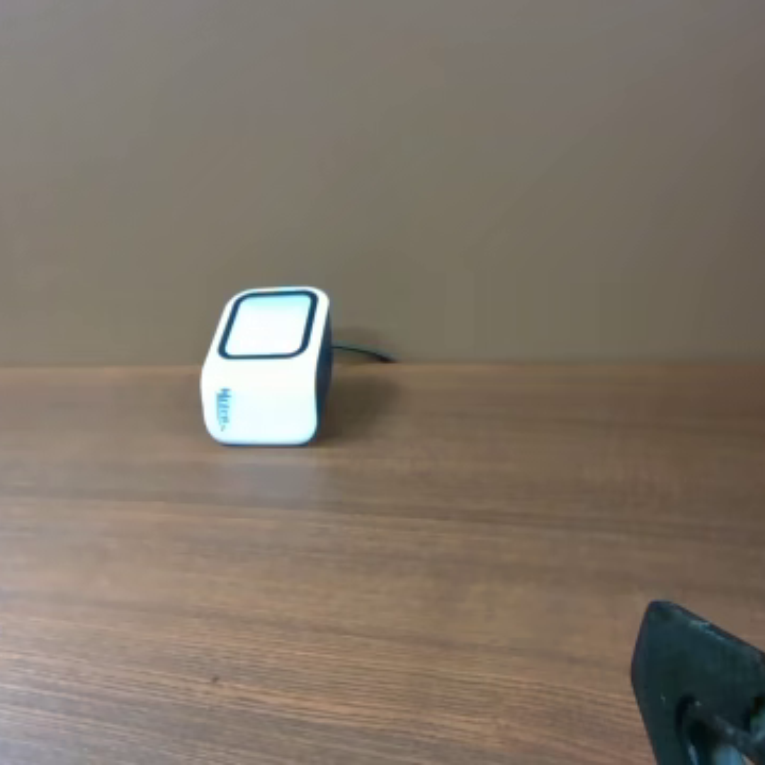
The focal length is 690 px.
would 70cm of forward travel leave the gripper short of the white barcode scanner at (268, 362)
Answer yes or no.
No.
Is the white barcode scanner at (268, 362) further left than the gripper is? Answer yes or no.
Yes.
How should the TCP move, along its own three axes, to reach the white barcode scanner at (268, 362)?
Left 2.7cm; down 13.1cm; forward 40.3cm.
